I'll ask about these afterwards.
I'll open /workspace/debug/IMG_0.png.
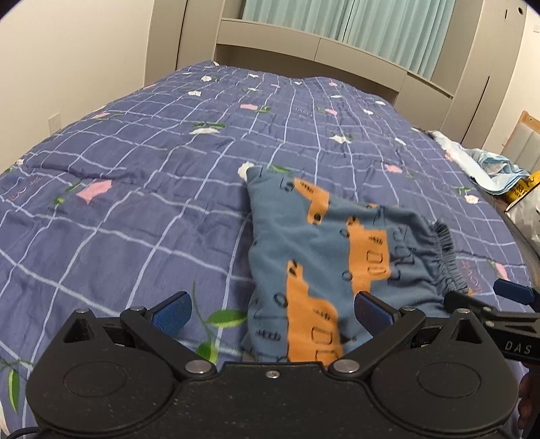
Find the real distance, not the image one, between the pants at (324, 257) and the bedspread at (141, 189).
20.7 cm.

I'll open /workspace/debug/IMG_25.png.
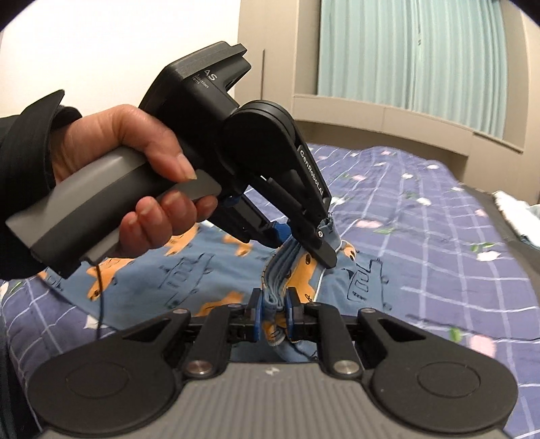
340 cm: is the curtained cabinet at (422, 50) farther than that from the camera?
No.

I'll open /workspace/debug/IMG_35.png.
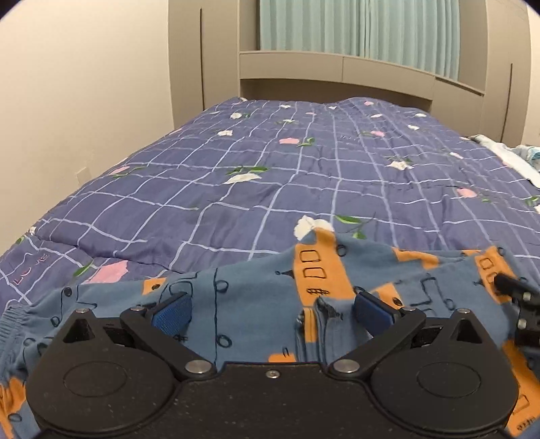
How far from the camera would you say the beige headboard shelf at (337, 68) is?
138.9 cm.

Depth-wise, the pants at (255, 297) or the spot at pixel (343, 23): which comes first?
The pants at (255, 297).

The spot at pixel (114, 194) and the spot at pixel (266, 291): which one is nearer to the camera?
The spot at pixel (266, 291).

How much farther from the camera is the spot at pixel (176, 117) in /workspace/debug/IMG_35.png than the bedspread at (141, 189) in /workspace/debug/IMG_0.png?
147.1 cm.

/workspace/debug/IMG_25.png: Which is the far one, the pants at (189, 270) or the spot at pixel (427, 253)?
The spot at pixel (427, 253).

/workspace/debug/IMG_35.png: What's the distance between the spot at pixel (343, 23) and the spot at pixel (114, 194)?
221.4 cm.

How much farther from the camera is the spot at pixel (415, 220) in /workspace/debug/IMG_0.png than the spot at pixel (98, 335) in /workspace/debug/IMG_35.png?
15.6 cm.

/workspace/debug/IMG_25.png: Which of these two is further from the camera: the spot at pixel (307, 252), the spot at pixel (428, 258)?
The spot at pixel (428, 258).

